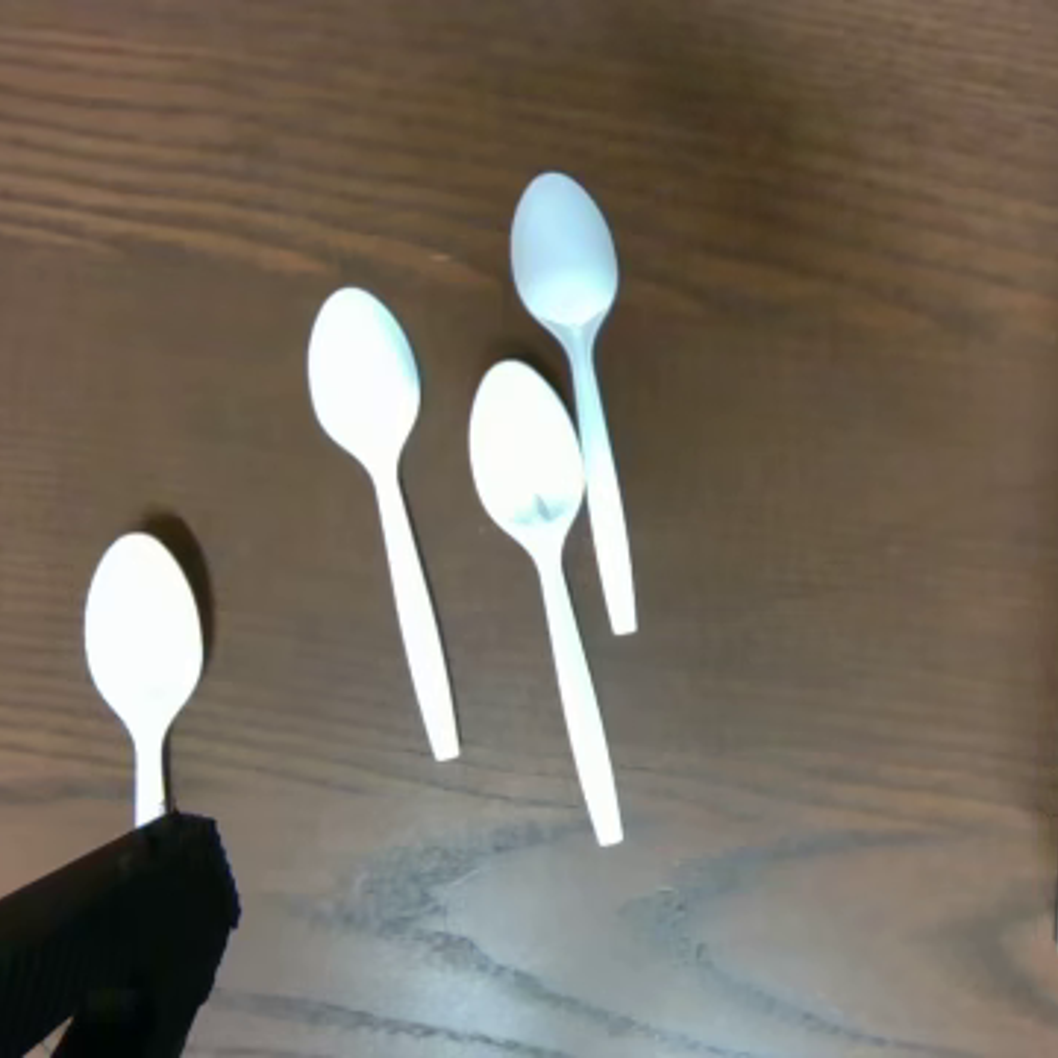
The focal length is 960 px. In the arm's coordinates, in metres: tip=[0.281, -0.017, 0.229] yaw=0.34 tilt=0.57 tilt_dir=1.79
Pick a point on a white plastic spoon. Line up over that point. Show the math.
White plastic spoon: at (142, 612)
Where the gripper would land: (603, 704)
Error right in the picture ≈ -0.157 m
Error up in the picture ≈ 0.030 m
Picture right, in the arm's axes = (cos(yaw), sin(yaw)) = (cos(0.34), sin(0.34)) = (0.943, 0.333)
Picture up, in the arm's axes = (-sin(yaw), cos(yaw)) = (-0.333, 0.943)
Move = error right × picture right + error up × picture up = -0.157 × (0.943, 0.333) + 0.030 × (-0.333, 0.943) = (-0.158, -0.024) m
Target = tip + move = (0.281, -0.017) + (-0.158, -0.024) = (0.123, -0.041) m
Distance to move = √((-0.158)² + (-0.024)²) = 0.160 m
Lined up before the move (within 0.02 m)? 0.160 ≥ 0.02, so no
